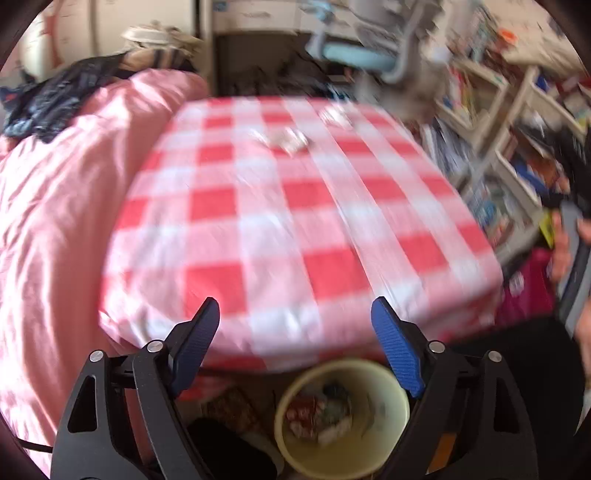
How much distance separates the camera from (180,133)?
0.337 metres

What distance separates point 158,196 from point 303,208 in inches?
7.08

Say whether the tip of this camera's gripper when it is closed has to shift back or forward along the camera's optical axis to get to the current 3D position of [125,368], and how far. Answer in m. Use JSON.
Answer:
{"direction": "back", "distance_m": 0.073}

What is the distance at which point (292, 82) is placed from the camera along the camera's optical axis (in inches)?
49.00

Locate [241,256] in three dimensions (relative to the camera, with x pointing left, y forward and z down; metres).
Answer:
(0.049, 0.208, 0.015)

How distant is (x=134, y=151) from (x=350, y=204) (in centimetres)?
33.6

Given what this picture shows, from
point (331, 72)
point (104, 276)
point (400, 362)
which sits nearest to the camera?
point (400, 362)

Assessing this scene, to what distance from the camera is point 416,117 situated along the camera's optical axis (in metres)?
0.865

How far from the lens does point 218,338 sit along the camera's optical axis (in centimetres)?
16.6

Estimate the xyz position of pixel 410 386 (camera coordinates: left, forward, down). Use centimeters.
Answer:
(-4.2, 6.2, 5.3)

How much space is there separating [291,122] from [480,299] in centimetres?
42.4

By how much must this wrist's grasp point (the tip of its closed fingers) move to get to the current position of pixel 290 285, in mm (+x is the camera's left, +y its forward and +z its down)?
(3, 64, 5)

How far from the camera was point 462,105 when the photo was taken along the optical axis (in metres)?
0.597

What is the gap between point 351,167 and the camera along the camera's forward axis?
31.3cm

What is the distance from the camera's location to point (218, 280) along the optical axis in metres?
0.190

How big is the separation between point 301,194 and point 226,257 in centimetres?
11.8

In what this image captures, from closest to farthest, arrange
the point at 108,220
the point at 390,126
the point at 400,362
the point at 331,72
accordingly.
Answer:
the point at 400,362
the point at 108,220
the point at 390,126
the point at 331,72

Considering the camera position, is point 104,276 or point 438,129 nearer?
point 104,276

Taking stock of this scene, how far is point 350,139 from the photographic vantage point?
368mm

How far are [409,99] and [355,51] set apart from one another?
0.383m

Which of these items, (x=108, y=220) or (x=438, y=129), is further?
(x=438, y=129)

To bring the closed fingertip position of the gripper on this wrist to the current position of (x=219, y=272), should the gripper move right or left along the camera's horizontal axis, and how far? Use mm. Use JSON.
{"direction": "left", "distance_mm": 66}

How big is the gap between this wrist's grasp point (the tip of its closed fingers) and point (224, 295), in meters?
0.078

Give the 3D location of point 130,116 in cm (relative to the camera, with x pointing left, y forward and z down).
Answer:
(30.3, 29.3, -22.9)

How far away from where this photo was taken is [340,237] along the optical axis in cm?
23.4

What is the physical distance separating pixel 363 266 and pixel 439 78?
3.431ft

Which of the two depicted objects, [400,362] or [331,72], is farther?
[331,72]
